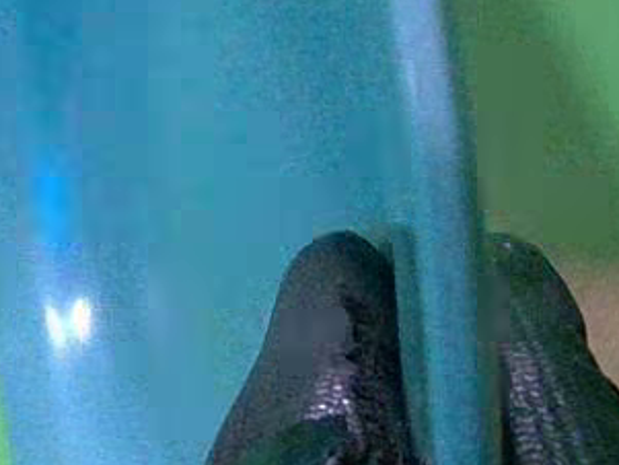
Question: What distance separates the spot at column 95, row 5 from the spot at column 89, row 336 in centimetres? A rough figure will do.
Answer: 8 centimetres

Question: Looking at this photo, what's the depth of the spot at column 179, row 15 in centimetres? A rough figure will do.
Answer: 15 centimetres

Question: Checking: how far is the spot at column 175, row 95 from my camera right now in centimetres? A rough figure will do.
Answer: 16 centimetres

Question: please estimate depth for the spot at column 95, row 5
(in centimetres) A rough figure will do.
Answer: 18 centimetres

